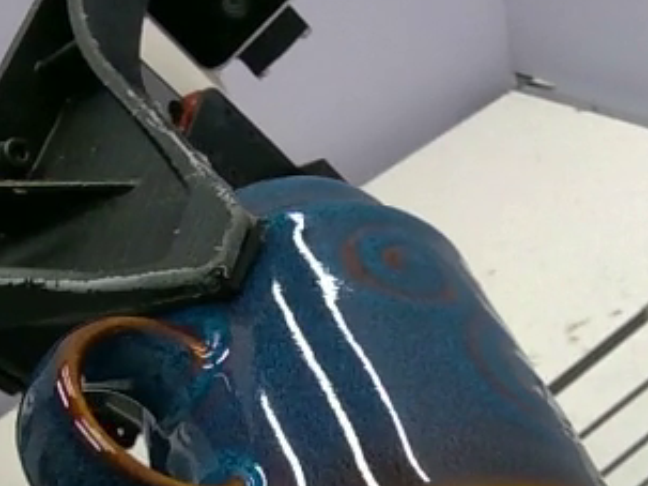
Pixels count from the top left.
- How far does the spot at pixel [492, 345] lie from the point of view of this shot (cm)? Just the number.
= 11.7
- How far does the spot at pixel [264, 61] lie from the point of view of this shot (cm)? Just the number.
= 27.3
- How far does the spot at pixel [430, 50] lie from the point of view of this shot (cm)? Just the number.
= 90.6
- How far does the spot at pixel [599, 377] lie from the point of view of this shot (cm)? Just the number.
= 58.0
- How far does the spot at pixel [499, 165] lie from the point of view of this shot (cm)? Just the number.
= 83.0
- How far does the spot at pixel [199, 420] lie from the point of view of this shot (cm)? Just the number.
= 10.9
